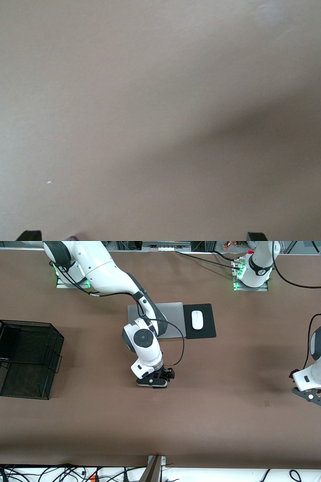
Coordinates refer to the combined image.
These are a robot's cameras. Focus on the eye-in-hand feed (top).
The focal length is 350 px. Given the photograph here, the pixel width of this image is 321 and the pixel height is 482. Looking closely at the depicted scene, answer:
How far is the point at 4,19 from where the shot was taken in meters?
0.332

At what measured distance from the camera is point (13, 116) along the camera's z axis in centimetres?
36.4

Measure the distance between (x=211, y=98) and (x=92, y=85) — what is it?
11.4 cm

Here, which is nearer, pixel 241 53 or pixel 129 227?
pixel 241 53

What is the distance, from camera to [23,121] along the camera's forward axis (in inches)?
14.29

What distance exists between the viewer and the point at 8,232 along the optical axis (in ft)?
1.367

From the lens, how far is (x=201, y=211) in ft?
1.118

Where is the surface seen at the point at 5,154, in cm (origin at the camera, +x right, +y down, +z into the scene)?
(-16.9, 3.7, 38.2)

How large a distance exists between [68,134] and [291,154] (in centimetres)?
21.6

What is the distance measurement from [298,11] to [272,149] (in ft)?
0.387

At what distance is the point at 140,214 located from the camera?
360 millimetres

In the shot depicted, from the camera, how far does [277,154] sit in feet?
0.997

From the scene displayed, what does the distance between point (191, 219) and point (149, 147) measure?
0.084 m

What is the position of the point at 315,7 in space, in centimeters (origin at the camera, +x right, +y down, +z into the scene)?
(12.0, -8.7, 26.1)

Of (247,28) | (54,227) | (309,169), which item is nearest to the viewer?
(247,28)

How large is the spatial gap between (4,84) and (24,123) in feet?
0.146

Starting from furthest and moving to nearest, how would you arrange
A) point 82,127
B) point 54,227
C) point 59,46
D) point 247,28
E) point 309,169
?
point 54,227 > point 82,127 > point 59,46 > point 309,169 > point 247,28

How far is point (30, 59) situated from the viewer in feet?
1.109

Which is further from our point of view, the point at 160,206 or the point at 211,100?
the point at 160,206

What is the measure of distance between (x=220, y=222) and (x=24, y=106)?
229mm

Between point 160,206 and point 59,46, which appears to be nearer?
point 59,46

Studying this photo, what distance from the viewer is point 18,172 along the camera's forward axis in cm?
38.6

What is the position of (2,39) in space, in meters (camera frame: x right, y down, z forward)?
(-0.156, -0.080, 0.339)
